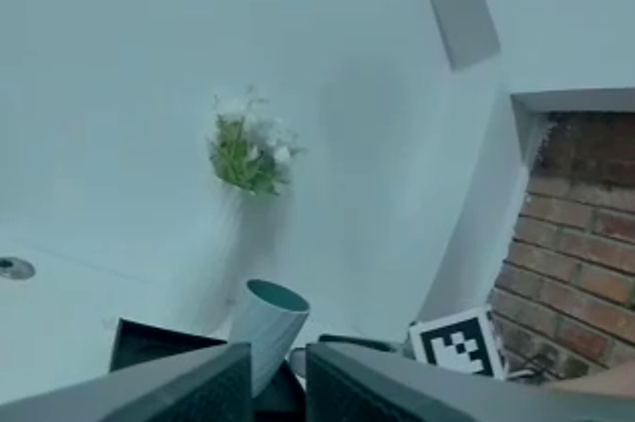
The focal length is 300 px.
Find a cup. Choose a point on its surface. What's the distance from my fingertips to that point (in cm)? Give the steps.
Where the fingertips would meet: at (299, 343), depth ≈ 11.0 cm
Cup: at (274, 322), depth ≈ 29.1 cm
Ahead = object depth − fingertip depth = 29.1 − 11.0 = 18.1 cm
Right of the fingertips ≈ -1.3 cm
Down from the fingertips ≈ 6.6 cm
Straight-line distance = √(ahead² + right² + down²) = √(18.1² + (-1.3)² + 6.6²) = 19.3 cm
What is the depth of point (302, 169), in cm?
60.1
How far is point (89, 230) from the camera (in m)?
0.48
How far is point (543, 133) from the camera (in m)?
0.61
